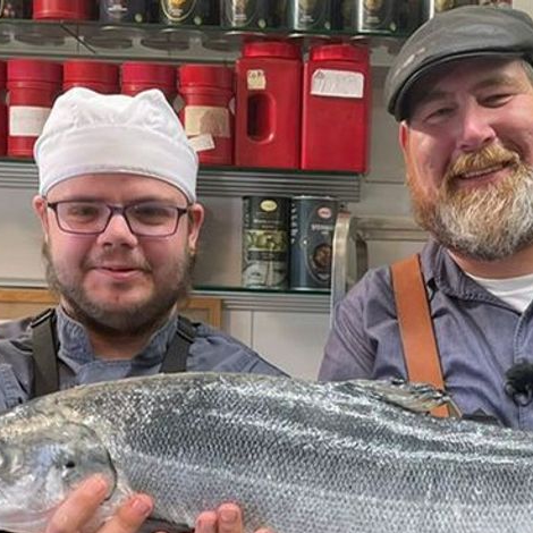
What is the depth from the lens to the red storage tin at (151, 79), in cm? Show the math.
Edge pixels: (120, 79), (176, 83)
True span across the line of sight ≈ 14.6 cm
Apparent span = √((176 - 120)² + (83 - 79)²) = 56 px
Focal length ≈ 1110 px
Distance from the camera = focal length · true span / apparent span = 1110 · 14.6 / 56 = 289.4 cm
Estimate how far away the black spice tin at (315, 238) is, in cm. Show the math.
Edge pixels: (317, 196), (312, 291)
True span across the line of sight ≈ 25.4 cm
Apparent span = √((317 - 312)² + (291 - 196)²) = 95 px
Distance from the camera = focal length · true span / apparent span = 1110 · 25.4 / 95 = 296.8 cm
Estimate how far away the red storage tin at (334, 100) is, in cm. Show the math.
Edge pixels: (338, 42), (333, 172)
True span across the line of sight ≈ 33.6 cm
Apparent span = √((338 - 333)² + (172 - 42)²) = 130 px
Distance from the camera = focal length · true span / apparent span = 1110 · 33.6 / 130 = 286.9 cm
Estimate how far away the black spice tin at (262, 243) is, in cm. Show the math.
Edge pixels: (265, 196), (265, 289)
True span across the line of sight ≈ 25.3 cm
Apparent span = 289 - 196 = 93 px
Distance from the camera = focal length · true span / apparent span = 1110 · 25.3 / 93 = 302.0 cm
